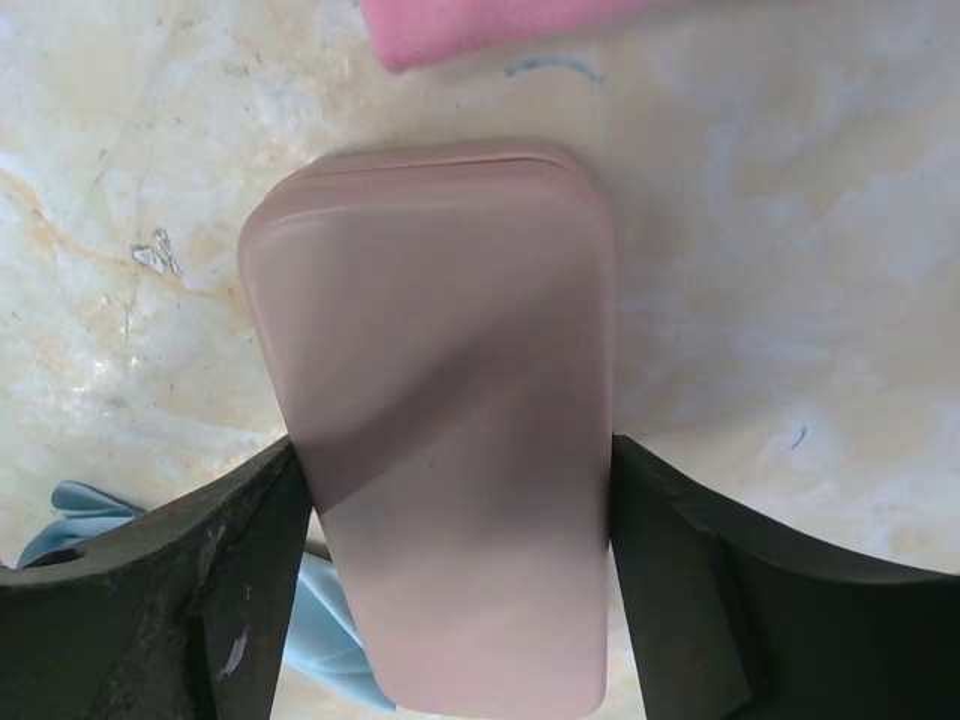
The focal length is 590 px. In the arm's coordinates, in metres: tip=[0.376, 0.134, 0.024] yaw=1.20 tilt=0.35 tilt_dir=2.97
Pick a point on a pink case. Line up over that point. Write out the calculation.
Pink case: pixel (428, 288)
Going straight down, the gripper lands at: (465, 444)
Gap right in the image ≈ -0.005 m
Gap up in the image ≈ 0.051 m
Image right, in the arm's axes = (cos(yaw), sin(yaw)) = (cos(1.20), sin(1.20)) = (0.362, 0.932)
Image up, in the arm's axes = (-sin(yaw), cos(yaw)) = (-0.932, 0.362)
Move = gap right * image right + gap up * image up = -0.005 * (0.362, 0.932) + 0.051 * (-0.932, 0.362) = (-0.049, 0.014) m
Target = tip + move = (0.376, 0.134) + (-0.049, 0.014) = (0.327, 0.148) m
Length of the move = sqrt((-0.049)^2 + 0.014^2) = 0.051 m
Already lined up (within 0.02 m)? 0.051 >= 0.02, so no
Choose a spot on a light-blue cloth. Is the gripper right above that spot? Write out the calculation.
Light-blue cloth: pixel (324, 648)
Going straight down, the gripper lands at: (465, 444)
Gap right in the image ≈ -0.048 m
Gap up in the image ≈ -0.092 m
Image right, in the arm's axes = (cos(yaw), sin(yaw)) = (cos(1.20), sin(1.20)) = (0.362, 0.932)
Image up, in the arm's axes = (-sin(yaw), cos(yaw)) = (-0.932, 0.362)
Move = gap right * image right + gap up * image up = -0.048 * (0.362, 0.932) + (-0.092) * (-0.932, 0.362) = (0.068, -0.078) m
Target = tip + move = (0.376, 0.134) + (0.068, -0.078) = (0.444, 0.056) m
Length of the move = sqrt(0.068^2 + (-0.078)^2) = 0.103 m
Lined up (within 0.02 m)? 0.103 >= 0.02, so no
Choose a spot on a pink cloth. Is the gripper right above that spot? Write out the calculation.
Pink cloth: pixel (414, 33)
Going straight down, the gripper lands at: (465, 444)
Gap right in the image ≈ -0.008 m
Gap up in the image ≈ 0.091 m
Image right, in the arm's axes = (cos(yaw), sin(yaw)) = (cos(1.20), sin(1.20)) = (0.362, 0.932)
Image up, in the arm's axes = (-sin(yaw), cos(yaw)) = (-0.932, 0.362)
Move = gap right * image right + gap up * image up = -0.008 * (0.362, 0.932) + 0.091 * (-0.932, 0.362) = (-0.088, 0.025) m
Target = tip + move = (0.376, 0.134) + (-0.088, 0.025) = (0.288, 0.159) m
Length of the move = sqrt((-0.088)^2 + 0.025^2) = 0.091 m
Lined up (within 0.02 m)? 0.091 >= 0.02, so no
